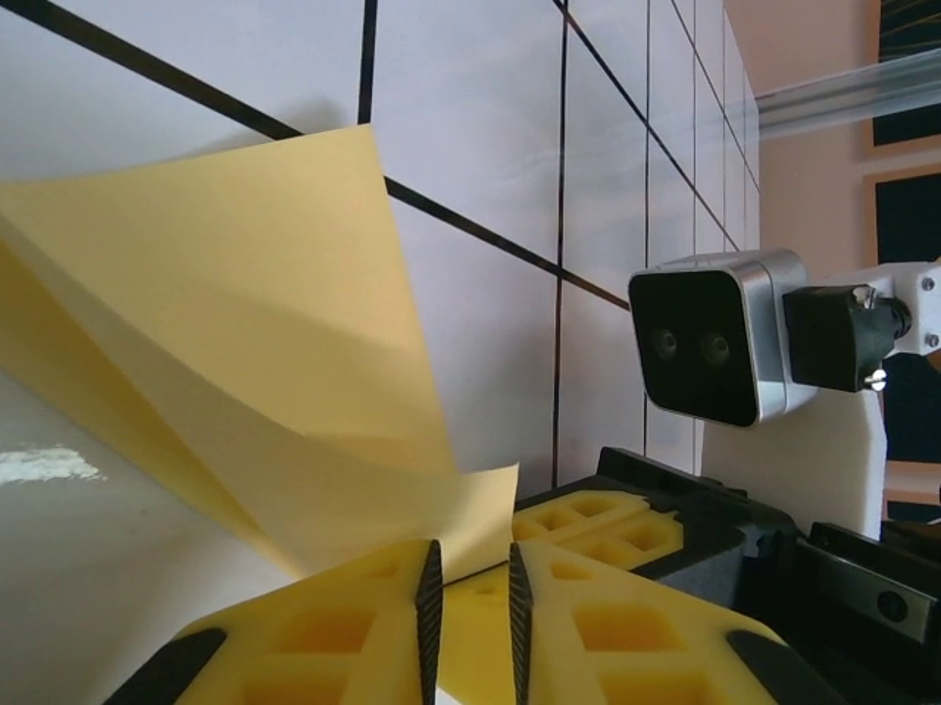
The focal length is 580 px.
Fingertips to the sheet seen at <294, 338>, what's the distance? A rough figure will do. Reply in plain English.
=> The sheet seen at <294, 338> lies roughly 2 inches from the fingertips.
